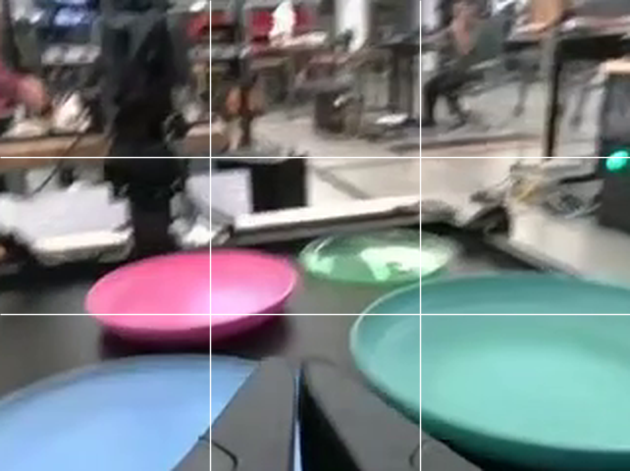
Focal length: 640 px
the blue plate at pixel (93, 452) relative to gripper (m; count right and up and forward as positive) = [-0.098, -0.182, 0.250]
